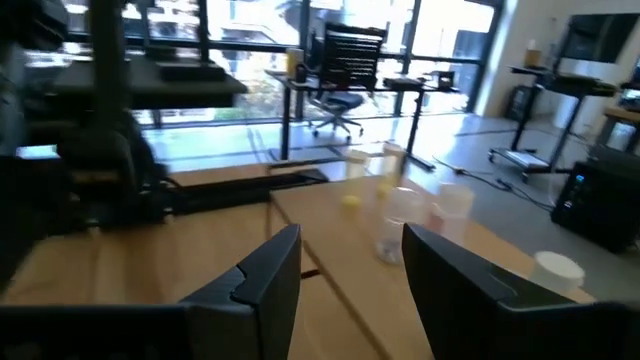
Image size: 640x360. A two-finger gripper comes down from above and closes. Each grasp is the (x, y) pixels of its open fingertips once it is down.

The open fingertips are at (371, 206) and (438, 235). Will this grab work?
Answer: Yes

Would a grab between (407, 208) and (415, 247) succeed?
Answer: Yes

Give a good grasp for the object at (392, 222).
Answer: [[371, 220], [427, 229]]

